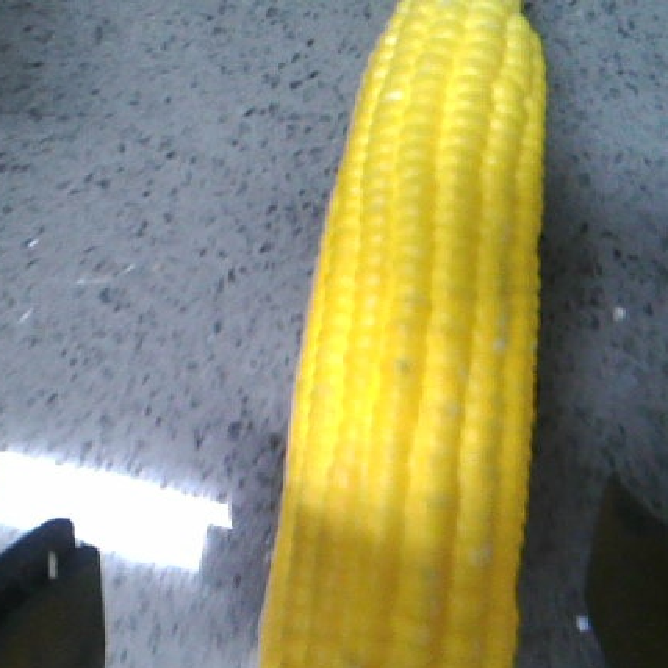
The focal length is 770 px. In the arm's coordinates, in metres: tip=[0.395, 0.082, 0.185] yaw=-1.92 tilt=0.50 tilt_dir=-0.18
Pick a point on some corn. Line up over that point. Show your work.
Corn: at (390, 618)
Going straight down, the gripper lands at: (356, 550)
Offset right in the picture ≈ 0.005 m
Offset up in the picture ≈ -0.012 m
Picture right, in the arm's axes = (cos(yaw), sin(yaw)) = (cos(-1.92), sin(-1.92)) = (-0.342, -0.940)
Picture up, in the arm's axes = (-sin(yaw), cos(yaw)) = (0.940, -0.342)
Move = offset right · picture right + offset up · picture up = 0.005 · (-0.342, -0.940) + (-0.012) · (0.940, -0.342) = (-0.013, -0.001) m
New position = tip + move = (0.395, 0.082) + (-0.013, -0.001) = (0.382, 0.081) m
Distance to move = √((-0.013)² + (-0.001)²) = 0.013 m
Lined up before moving (within 0.02 m)? 0.013 < 0.02, so yes
